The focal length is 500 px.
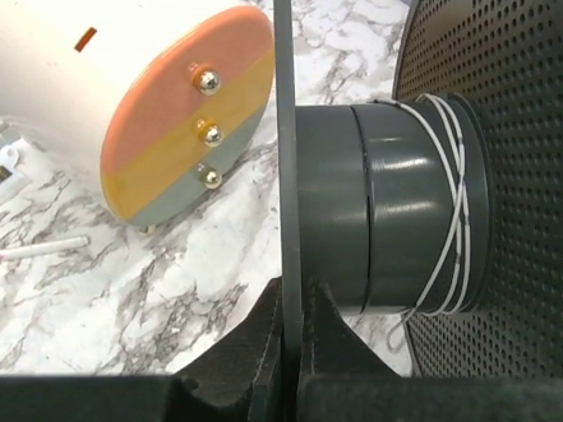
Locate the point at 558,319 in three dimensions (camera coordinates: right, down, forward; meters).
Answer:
(0.072, 0.028, 0.124)

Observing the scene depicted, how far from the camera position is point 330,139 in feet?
0.514

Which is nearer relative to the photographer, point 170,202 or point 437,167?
point 437,167

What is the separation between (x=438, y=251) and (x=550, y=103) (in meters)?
0.054

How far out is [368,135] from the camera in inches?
6.19

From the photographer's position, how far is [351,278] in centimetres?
15.8

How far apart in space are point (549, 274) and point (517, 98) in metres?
0.056

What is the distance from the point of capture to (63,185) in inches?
23.92

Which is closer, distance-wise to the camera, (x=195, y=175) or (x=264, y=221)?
(x=195, y=175)

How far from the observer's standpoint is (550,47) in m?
0.134

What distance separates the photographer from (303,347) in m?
0.092

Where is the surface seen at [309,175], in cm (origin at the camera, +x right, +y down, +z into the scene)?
(0.9, -1.1, 15.0)

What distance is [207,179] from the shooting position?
1.847ft

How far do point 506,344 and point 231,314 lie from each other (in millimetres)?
434

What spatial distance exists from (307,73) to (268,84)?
198 millimetres

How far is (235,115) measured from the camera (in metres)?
0.534

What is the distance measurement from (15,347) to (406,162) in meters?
0.498

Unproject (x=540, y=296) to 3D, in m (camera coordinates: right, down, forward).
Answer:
(0.072, 0.024, 0.132)

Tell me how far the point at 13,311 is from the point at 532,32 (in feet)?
1.792

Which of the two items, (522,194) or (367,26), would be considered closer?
(522,194)

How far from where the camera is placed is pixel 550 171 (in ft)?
0.426

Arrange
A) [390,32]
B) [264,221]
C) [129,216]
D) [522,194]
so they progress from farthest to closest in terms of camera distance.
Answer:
[390,32]
[264,221]
[129,216]
[522,194]

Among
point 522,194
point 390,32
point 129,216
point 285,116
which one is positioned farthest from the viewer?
point 390,32
